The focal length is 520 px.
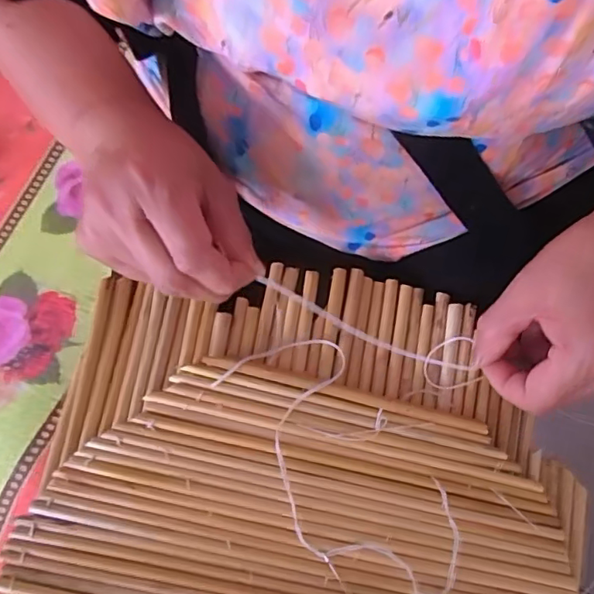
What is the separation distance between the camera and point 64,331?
740 mm

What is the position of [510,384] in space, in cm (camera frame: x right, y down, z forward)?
(11.4, 4.6, 25.6)

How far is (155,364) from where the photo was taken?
35.4 centimetres

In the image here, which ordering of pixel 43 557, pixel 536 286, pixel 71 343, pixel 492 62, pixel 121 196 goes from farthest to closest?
pixel 71 343
pixel 43 557
pixel 121 196
pixel 536 286
pixel 492 62

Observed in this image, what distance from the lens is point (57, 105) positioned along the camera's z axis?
328 mm

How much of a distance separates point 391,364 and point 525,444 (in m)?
0.105

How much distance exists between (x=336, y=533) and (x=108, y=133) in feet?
0.804

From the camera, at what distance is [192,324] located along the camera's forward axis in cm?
35.9

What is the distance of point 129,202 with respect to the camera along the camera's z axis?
27.8 centimetres

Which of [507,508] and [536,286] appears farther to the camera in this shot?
[507,508]

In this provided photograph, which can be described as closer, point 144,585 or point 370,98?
point 370,98

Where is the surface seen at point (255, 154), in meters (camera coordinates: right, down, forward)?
(-0.019, -0.080, 0.340)

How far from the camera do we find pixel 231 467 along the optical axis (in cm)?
31.5

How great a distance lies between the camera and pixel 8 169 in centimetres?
87.2

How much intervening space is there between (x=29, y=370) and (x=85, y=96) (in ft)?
1.641

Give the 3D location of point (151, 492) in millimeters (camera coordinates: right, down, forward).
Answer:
(-84, 118, 316)

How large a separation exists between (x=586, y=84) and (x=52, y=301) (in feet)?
2.295

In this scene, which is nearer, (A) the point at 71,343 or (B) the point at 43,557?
(B) the point at 43,557

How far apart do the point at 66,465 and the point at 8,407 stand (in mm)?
438

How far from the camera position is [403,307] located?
1.144ft

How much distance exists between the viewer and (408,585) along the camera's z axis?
10.97 inches

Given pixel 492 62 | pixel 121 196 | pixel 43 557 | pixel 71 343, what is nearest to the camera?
pixel 492 62

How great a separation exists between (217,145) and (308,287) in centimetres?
10.2
